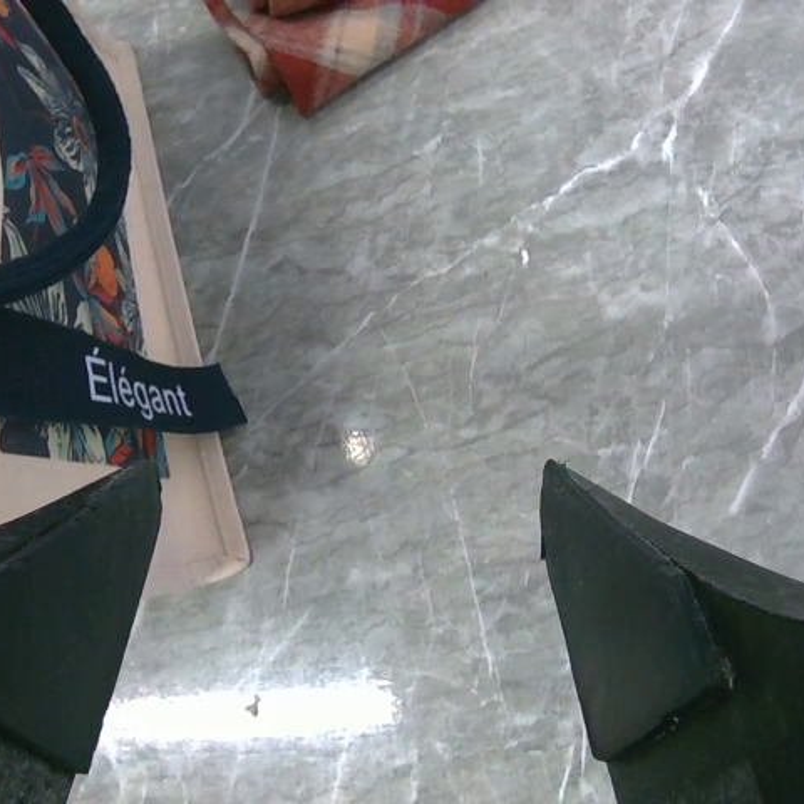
<question>How big is the sideways gap from the hand to the red checked cloth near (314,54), and which way in cm? Number only. Use signs: + is right.</question>
<answer>-2.7</answer>
<question>What's the remaining forward stroke to the red checked cloth in cm? Number only.</question>
<answer>29.5</answer>
